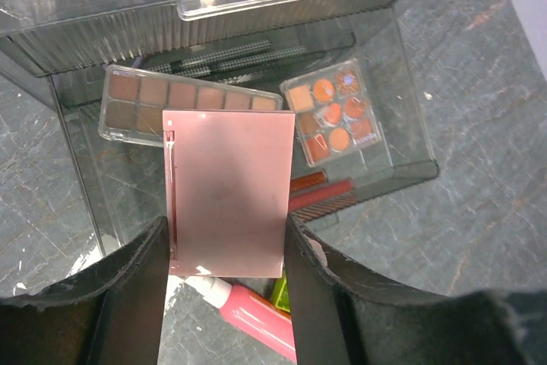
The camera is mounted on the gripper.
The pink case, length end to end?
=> 2.8 inches
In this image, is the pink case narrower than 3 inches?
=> yes
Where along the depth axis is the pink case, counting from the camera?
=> 5.0 inches
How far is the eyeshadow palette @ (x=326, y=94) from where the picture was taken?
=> 10.3 inches
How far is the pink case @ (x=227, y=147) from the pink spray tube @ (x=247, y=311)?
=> 7.6 inches
